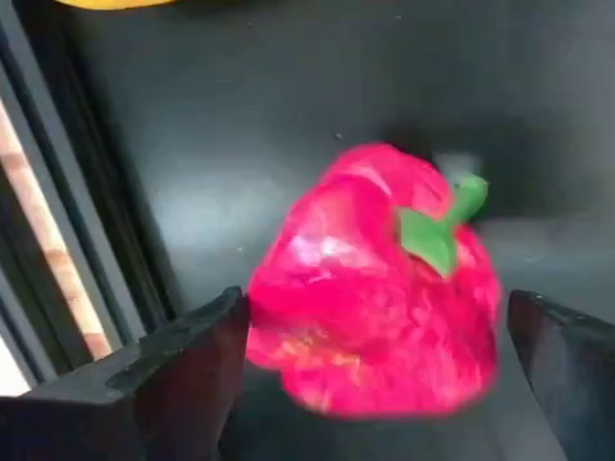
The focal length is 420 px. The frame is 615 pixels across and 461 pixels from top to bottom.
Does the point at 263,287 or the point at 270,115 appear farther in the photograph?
the point at 270,115

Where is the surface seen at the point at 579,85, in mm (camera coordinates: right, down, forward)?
(82, -44, 118)

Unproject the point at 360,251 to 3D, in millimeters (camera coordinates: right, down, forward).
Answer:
(13, 5, 96)

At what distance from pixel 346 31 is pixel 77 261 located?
0.131 m

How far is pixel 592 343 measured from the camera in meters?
0.070

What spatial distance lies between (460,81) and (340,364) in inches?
3.62

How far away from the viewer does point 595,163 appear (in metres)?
0.124

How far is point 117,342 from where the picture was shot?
7.18 inches

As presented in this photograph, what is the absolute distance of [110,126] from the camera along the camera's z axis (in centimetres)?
16.1

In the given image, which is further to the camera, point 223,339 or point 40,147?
point 40,147

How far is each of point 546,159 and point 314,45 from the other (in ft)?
0.272

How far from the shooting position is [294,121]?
14.3cm

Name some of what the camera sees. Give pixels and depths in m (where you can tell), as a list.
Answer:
- red bell pepper (370, 287): 0.096 m
- yellow fruit (123, 3)

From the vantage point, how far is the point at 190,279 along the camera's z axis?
0.590ft

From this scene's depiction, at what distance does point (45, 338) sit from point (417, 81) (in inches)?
7.42

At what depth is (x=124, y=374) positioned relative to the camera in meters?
0.065

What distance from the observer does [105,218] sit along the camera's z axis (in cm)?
16.2

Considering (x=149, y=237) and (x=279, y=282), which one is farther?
(x=149, y=237)
